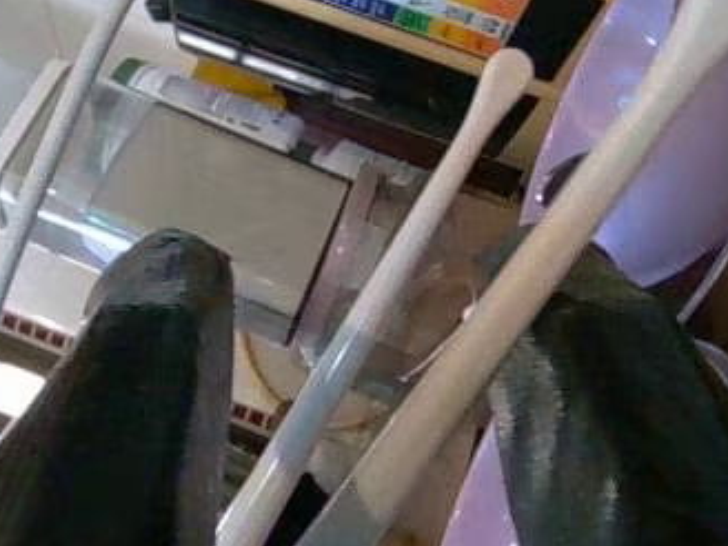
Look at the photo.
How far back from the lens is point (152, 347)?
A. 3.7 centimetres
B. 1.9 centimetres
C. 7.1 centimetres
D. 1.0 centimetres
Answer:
C
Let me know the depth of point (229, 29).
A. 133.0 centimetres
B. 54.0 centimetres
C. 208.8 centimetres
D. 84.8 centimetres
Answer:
B
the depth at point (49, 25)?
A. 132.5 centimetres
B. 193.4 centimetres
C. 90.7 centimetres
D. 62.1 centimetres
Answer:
C
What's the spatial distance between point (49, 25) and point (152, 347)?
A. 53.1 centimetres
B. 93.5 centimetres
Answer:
B
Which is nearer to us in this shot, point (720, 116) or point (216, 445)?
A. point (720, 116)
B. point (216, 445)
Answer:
B
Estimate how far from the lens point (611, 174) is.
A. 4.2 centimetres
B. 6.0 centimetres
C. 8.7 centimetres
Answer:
C
